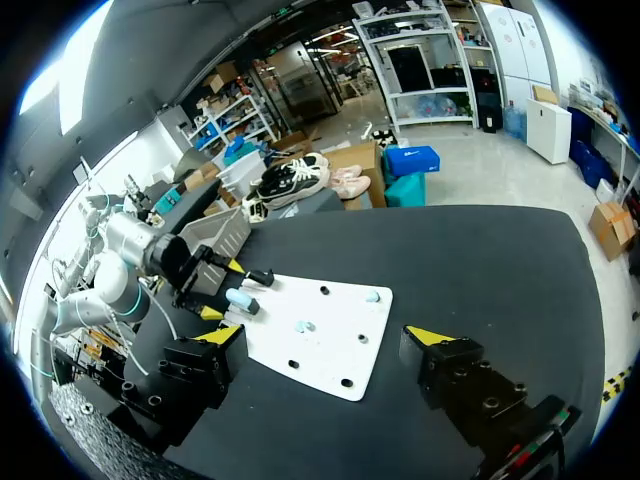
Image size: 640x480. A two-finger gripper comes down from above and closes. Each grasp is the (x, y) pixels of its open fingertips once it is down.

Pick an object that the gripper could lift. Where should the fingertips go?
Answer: [[303, 337], [309, 317]]

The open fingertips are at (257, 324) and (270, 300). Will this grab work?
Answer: No

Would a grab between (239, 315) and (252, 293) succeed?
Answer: Yes

